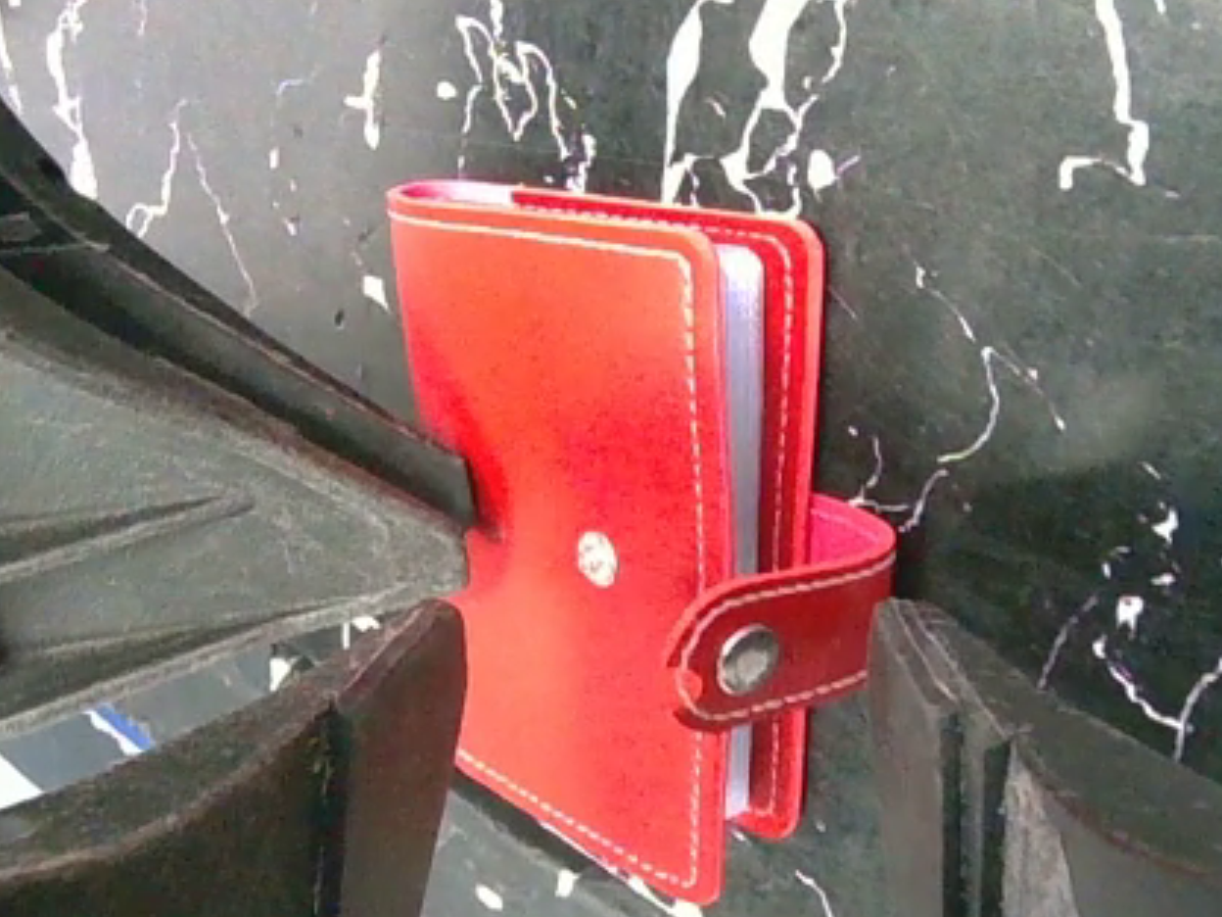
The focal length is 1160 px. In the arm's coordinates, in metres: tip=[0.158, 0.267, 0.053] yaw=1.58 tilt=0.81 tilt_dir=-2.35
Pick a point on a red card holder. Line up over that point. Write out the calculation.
Red card holder: pixel (559, 315)
Where the gripper would land: (695, 602)
Error right in the picture ~ -0.029 m
Error up in the picture ~ 0.033 m
Picture right, in the arm's axes = (cos(yaw), sin(yaw)) = (cos(1.58), sin(1.58)) = (-0.009, 1.000)
Picture up, in the arm's axes = (-sin(yaw), cos(yaw)) = (-1.000, -0.009)
Move = error right * picture right + error up * picture up = -0.029 * (-0.009, 1.000) + 0.033 * (-1.000, -0.009) = (-0.033, -0.029) m
New position = tip + move = (0.158, 0.267) + (-0.033, -0.029) = (0.125, 0.238) m
Distance to move = sqrt((-0.033)**2 + (-0.029)**2) = 0.044 m
Lined up before moving (within 0.02 m)? 0.044 >= 0.02, so no
